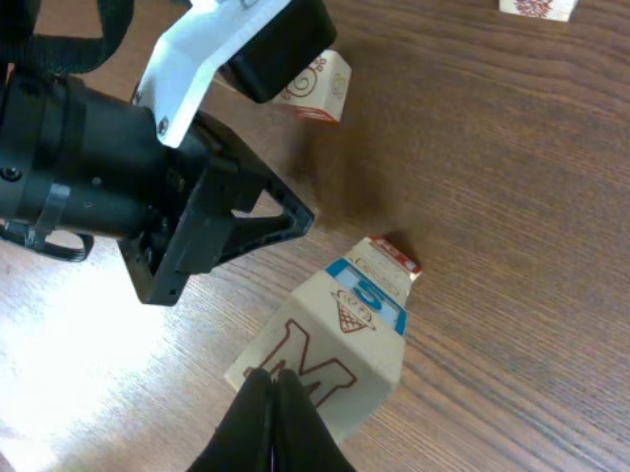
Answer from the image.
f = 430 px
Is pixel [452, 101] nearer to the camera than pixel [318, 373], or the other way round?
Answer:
pixel [318, 373]
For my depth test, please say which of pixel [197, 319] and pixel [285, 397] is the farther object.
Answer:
pixel [197, 319]
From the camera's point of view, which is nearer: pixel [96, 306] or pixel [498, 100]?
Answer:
pixel [498, 100]
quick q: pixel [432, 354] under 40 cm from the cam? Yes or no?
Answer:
yes
